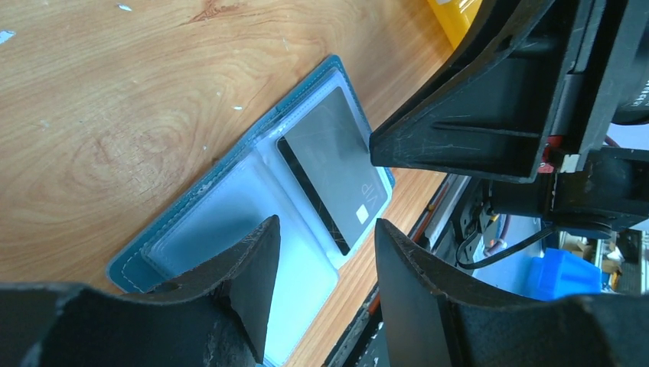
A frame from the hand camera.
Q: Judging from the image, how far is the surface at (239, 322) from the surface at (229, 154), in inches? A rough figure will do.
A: From the surface at (239, 322) to the surface at (229, 154) it is 3 inches.
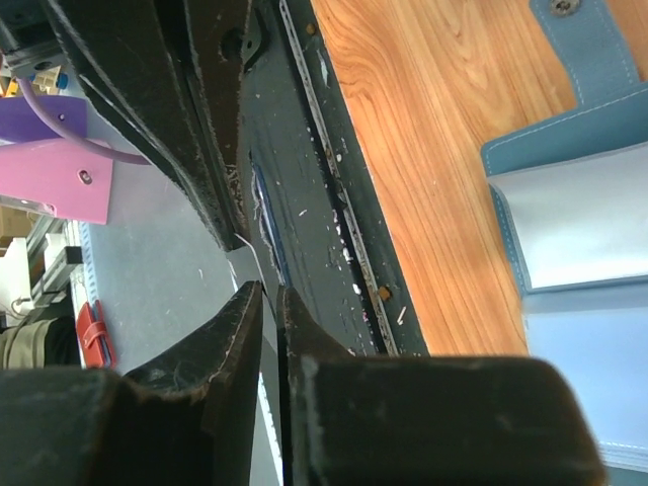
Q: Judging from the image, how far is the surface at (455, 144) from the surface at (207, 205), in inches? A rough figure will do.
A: From the surface at (455, 144) to the surface at (207, 205) it is 6 inches.
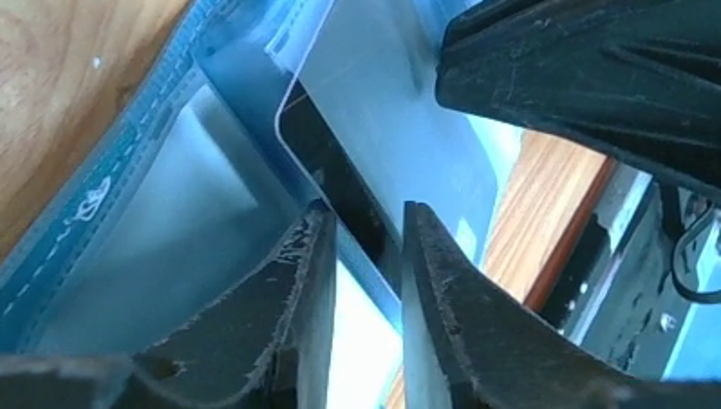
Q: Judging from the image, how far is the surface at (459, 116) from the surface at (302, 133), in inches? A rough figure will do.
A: From the surface at (459, 116) to the surface at (302, 133) it is 2 inches.
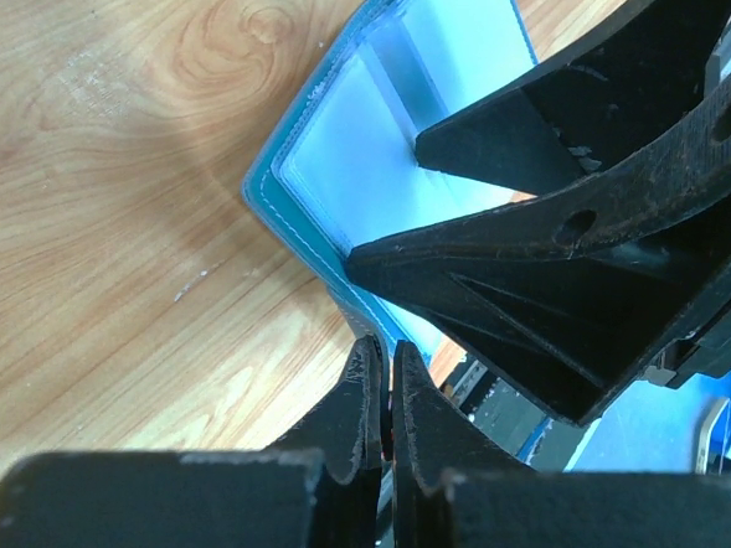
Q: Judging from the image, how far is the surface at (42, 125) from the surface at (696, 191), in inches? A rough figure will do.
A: From the surface at (42, 125) to the surface at (696, 191) it is 5 inches.
